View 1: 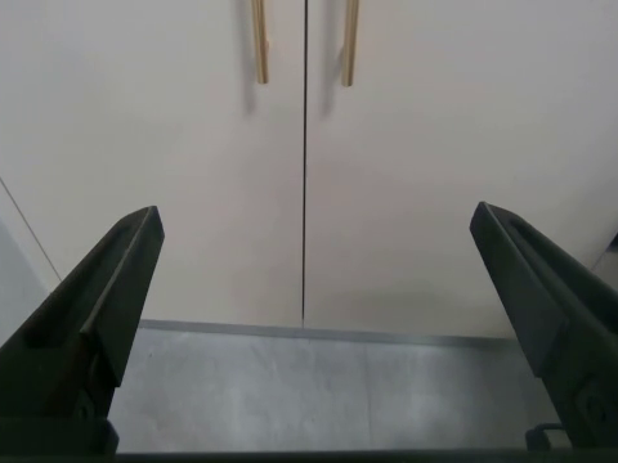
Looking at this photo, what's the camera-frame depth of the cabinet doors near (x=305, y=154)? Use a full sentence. Seen from the camera, the cabinet doors near (x=305, y=154) lie at a depth of 16.5 inches.
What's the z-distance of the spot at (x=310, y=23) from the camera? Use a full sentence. The distance between the camera and the spot at (x=310, y=23) comes out to 13.2 inches.
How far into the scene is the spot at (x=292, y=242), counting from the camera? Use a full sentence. In camera coordinates, the spot at (x=292, y=242) has a depth of 20.2 inches.
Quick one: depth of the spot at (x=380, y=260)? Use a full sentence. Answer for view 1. The z-distance from the camera to the spot at (x=380, y=260) is 20.3 inches.
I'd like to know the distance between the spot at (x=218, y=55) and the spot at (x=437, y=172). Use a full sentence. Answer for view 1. The direct distance between the spot at (x=218, y=55) and the spot at (x=437, y=172) works out to 9.1 inches.
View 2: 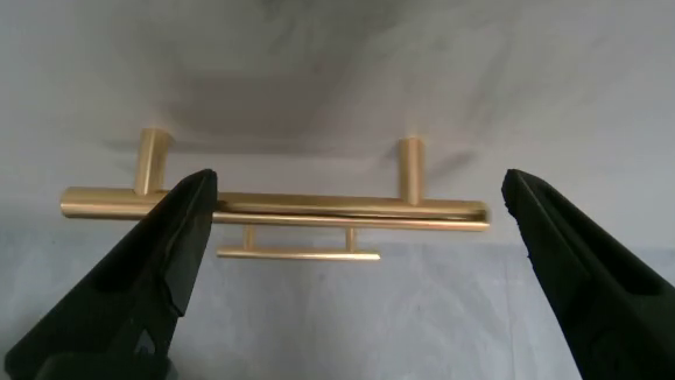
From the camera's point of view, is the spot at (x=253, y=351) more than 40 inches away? No.
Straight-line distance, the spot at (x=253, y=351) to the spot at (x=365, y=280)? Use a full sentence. The segment joining the spot at (x=253, y=351) and the spot at (x=365, y=280) has a length of 6.4 inches.
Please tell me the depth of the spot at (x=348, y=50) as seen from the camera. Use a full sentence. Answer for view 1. Along the camera's viewing axis, the spot at (x=348, y=50) is 13.3 inches out.
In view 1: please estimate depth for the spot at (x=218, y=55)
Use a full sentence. The camera sees the spot at (x=218, y=55) at a depth of 13.9 inches.
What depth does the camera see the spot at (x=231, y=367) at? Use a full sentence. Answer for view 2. The spot at (x=231, y=367) sits 18.2 inches from the camera.
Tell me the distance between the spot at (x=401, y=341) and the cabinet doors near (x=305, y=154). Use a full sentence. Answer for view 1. The real-world distance between the spot at (x=401, y=341) and the cabinet doors near (x=305, y=154) is approximately 17.7 inches.
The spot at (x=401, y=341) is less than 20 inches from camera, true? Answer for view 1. No.
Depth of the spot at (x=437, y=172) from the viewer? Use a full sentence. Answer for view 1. The image puts the spot at (x=437, y=172) at a depth of 16.6 inches.
